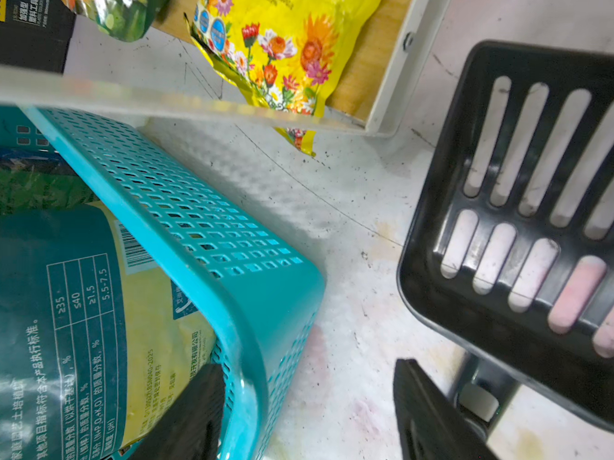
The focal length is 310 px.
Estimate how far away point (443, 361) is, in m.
0.17
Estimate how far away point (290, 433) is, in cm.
24.7
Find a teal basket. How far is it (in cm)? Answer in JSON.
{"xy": [250, 282], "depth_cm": 14.5}
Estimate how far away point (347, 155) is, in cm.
18.8
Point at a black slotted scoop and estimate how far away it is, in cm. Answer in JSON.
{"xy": [577, 261], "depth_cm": 12.7}
